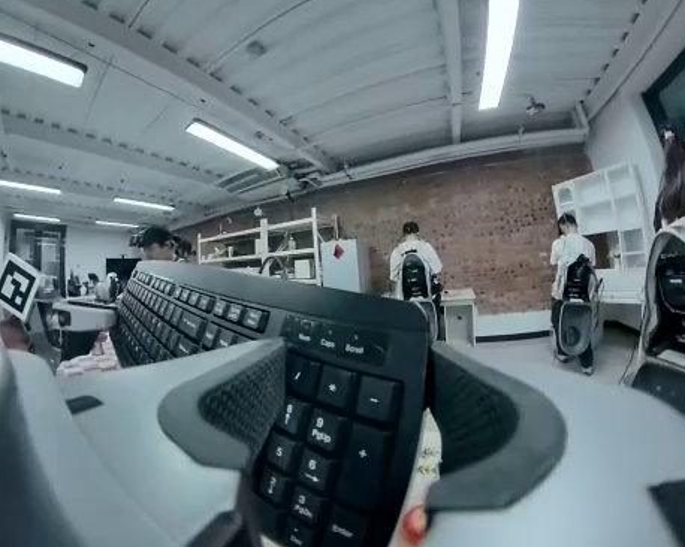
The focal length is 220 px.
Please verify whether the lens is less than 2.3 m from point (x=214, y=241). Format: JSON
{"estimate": false}
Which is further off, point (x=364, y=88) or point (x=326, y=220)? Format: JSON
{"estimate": "point (x=326, y=220)"}
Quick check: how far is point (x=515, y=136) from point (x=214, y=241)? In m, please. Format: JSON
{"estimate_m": 5.41}
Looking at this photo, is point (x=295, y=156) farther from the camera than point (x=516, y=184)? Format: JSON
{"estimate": true}
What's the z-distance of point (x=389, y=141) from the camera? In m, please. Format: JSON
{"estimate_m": 2.81}
